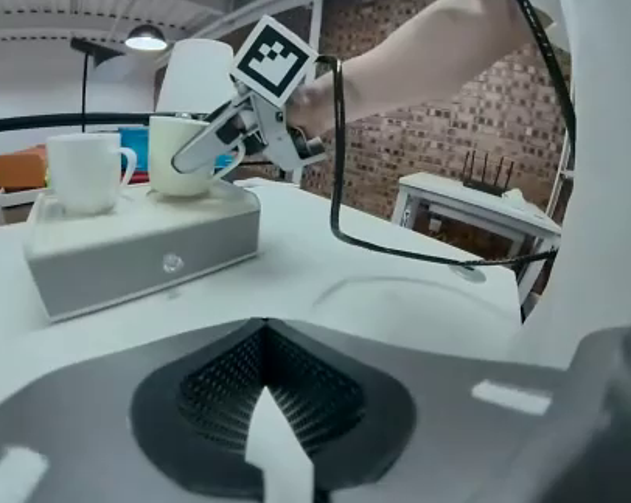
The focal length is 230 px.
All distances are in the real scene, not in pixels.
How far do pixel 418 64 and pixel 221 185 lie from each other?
0.286 m

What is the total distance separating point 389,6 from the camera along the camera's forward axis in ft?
4.409

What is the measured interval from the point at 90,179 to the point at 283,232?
0.285 m

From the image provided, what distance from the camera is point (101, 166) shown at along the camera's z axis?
15.2 centimetres

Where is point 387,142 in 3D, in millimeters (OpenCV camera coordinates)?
(634, -885, 1837)

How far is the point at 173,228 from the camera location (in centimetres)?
18.9

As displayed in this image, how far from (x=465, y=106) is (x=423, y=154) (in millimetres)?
475

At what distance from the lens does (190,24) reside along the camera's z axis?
2.710m

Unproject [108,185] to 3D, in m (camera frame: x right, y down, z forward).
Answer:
(-0.201, -0.058, 0.167)

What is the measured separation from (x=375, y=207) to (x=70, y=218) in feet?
6.982

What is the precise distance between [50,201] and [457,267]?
572mm

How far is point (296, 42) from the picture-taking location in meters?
0.164

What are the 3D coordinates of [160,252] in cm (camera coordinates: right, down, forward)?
(-14.0, 0.5, 18.7)

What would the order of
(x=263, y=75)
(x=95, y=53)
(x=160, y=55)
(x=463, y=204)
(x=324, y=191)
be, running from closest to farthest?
(x=263, y=75)
(x=95, y=53)
(x=463, y=204)
(x=324, y=191)
(x=160, y=55)

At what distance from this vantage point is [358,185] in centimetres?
212.7

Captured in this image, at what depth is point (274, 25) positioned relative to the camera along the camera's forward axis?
150 mm

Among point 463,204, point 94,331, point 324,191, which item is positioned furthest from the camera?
point 324,191

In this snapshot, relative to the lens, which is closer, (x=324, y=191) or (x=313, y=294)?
(x=313, y=294)

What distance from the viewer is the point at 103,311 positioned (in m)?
0.161

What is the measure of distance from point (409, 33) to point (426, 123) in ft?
5.894

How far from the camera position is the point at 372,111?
24.2 cm

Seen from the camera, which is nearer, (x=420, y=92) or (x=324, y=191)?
(x=420, y=92)

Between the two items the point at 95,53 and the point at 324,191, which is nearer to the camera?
the point at 95,53
